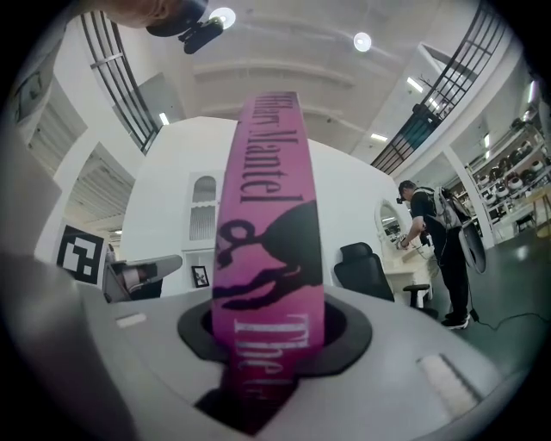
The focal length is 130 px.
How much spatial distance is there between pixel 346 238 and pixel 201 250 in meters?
1.276

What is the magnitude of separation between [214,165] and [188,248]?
104.1cm

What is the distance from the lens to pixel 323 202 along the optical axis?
1349mm

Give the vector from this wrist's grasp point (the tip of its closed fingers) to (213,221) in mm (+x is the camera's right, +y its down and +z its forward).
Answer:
(-430, -27, 735)

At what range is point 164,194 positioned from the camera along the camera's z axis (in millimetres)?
1161

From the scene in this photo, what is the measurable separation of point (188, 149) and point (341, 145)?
16.544 feet

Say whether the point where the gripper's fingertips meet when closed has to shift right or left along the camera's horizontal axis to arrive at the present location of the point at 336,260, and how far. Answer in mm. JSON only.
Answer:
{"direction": "right", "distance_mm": 560}

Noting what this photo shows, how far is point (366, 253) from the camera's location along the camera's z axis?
107.4cm

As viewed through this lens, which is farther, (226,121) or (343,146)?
(343,146)

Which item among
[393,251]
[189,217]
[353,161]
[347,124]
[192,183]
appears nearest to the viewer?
[189,217]

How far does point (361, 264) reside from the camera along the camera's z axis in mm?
1023

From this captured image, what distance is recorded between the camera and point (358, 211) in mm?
1375

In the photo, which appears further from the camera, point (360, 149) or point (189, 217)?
point (360, 149)

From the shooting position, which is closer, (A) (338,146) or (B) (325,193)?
(B) (325,193)

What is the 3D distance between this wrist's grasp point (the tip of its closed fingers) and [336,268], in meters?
1.125

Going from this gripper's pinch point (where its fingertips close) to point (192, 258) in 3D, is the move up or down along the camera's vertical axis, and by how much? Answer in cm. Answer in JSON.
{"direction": "down", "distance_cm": 24.4}

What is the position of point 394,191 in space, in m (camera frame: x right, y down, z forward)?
(1.888, -0.422, 1.638)

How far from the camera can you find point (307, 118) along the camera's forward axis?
4.105 m

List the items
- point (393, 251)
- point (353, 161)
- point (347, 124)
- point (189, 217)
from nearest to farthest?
point (189, 217)
point (393, 251)
point (353, 161)
point (347, 124)

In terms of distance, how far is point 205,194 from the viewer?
90.8cm

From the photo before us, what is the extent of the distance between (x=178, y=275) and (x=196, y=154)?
144.4 cm

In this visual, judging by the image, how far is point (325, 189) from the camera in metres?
1.430

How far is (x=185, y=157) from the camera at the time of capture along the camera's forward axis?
4.600 feet

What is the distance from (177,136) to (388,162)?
17.056 feet

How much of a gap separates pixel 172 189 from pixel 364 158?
5.575 m

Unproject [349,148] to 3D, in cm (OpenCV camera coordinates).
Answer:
(281.4, -266.7, 426.6)

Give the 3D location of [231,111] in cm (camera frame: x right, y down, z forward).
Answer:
(-148.4, -347.6, 342.0)
